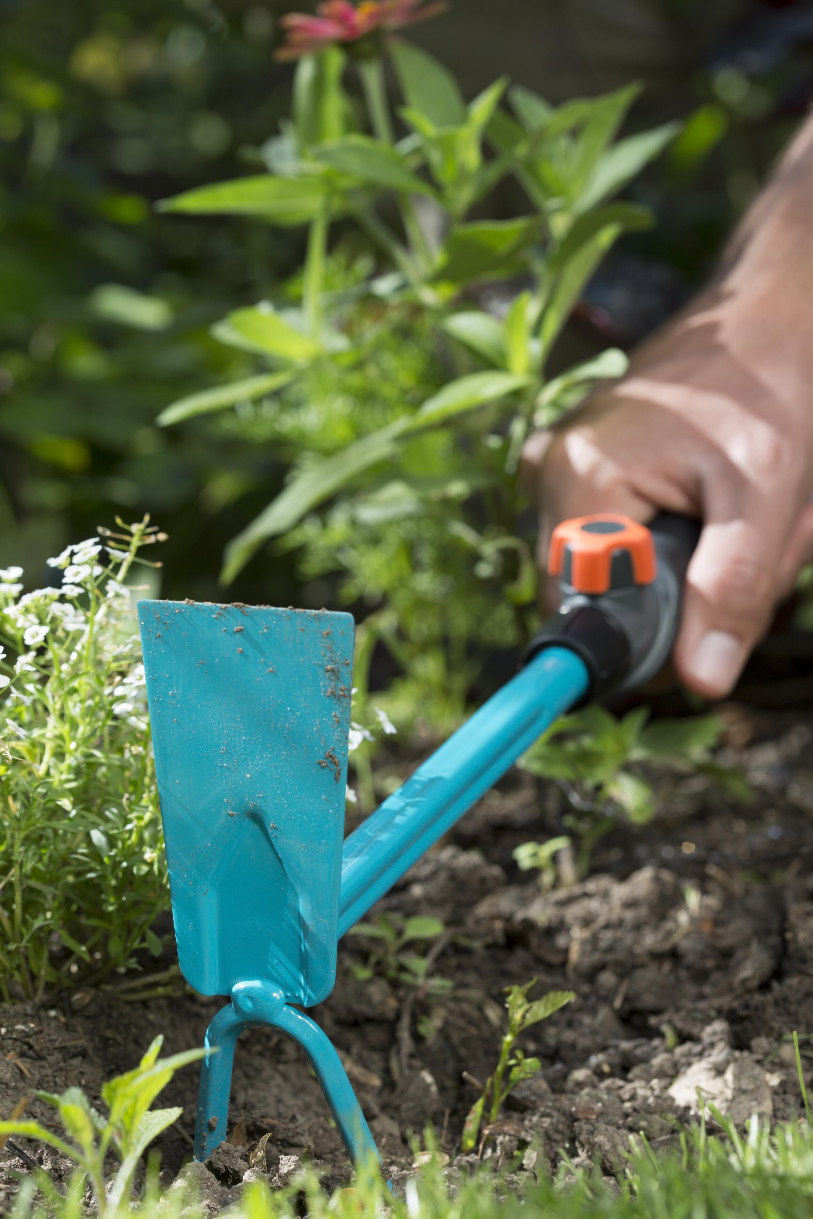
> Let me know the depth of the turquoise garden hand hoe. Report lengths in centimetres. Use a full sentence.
The turquoise garden hand hoe has a depth from the camera of 42.6 centimetres.
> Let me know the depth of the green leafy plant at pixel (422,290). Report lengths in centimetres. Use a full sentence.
The camera's distance to the green leafy plant at pixel (422,290) comes out to 61.9 centimetres.
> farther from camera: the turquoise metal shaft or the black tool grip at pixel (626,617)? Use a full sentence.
Comparing the turquoise metal shaft with the black tool grip at pixel (626,617), the object at greater depth is the black tool grip.
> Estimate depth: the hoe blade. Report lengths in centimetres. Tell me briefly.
The hoe blade is at a depth of 42.9 centimetres.
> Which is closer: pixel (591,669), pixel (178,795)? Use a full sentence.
Checking pixel (591,669) against pixel (178,795), the one with less depth is pixel (178,795).
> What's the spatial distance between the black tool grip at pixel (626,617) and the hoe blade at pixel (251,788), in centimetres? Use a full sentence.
Taking depth into account, the black tool grip at pixel (626,617) and the hoe blade at pixel (251,788) are 17.2 centimetres apart.
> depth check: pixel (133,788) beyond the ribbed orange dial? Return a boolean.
False
